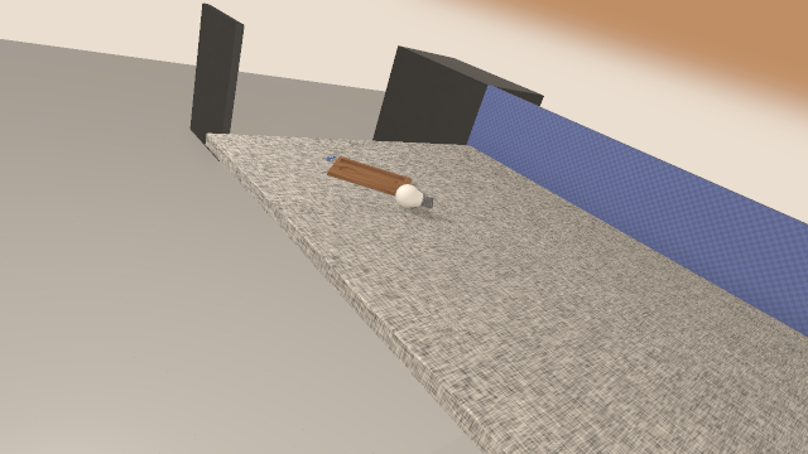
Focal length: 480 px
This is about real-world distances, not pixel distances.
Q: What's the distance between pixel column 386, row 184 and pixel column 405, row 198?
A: 4.1 in
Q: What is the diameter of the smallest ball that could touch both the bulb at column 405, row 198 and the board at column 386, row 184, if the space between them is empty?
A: 0.8 in
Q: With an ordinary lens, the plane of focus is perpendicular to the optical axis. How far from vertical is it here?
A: 25 deg
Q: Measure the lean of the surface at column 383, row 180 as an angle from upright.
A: 87 deg
